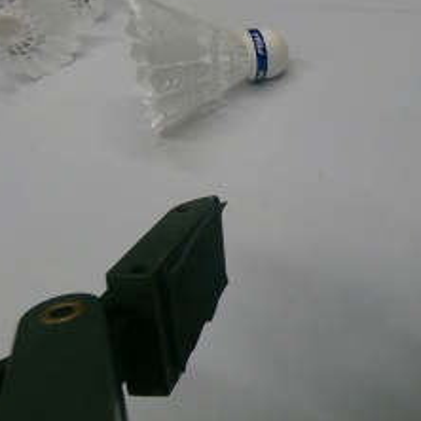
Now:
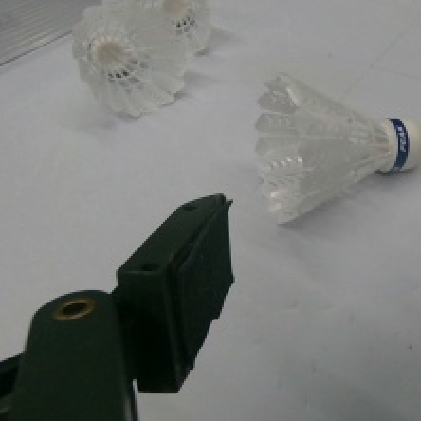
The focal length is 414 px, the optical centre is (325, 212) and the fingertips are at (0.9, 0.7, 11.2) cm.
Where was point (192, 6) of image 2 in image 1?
out of view
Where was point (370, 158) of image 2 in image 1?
[235, 66]
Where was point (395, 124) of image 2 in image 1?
[251, 32]
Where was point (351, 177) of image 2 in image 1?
[221, 86]
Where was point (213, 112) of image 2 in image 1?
[107, 64]
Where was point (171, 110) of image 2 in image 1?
[70, 69]
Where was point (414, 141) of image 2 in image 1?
[272, 45]
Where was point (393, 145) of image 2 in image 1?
[251, 50]
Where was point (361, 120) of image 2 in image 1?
[220, 32]
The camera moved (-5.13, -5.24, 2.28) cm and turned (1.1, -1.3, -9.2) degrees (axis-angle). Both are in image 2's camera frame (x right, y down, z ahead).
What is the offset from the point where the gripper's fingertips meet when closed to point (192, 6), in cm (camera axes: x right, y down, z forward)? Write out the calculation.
Match in image 1: out of view, so can't triangulate
Depth ≈ 29.5 cm
Right of the camera ≈ -9.6 cm
Down from the camera ≈ -14.8 cm
From the fingertips = (right, down, depth) - fingertips = (-9.6, -14.8, 29.5) - (0.9, 0.7, 11.2) = (-10.5, -15.5, 18.3) cm
Is that point where the fingertips would close? no
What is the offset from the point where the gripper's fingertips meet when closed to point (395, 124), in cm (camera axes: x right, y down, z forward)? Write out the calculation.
Match in image 1: (251, 32)
Lens distortion: small
With the camera's turn undone = (251, 32) rotated by (-1.1, 1.3, 9.2) degrees = (290, 33)
Parallax in x = 290 - 395 = -105 px
Pixels from centre = 290 - 325 = -35 px
Depth = (focal length * move right - pixels from centre * move ahead) / parallax = (414 * (-5.13) - (-35) * 2.28) / (-105) = (-2123.82 - (-79.8)) / (-105) = -2044.02 / (-105) = 19.5 cm
Right of the camera = (x - centre x) * depth / focal length = (395 - 325) * 19.5 / 414 = 3.3 cm
Down from the camera = (y - centre y) * depth / focal length = (124 - 212) * 19.5 / 414 = -4.1 cm
From the fingertips = (right, down, depth) - fingertips = (3.3, -4.1, 19.5) - (0.9, 0.7, 11.2) = (2.4, -4.8, 8.3) cm
Is that point where the fingertips would close? no
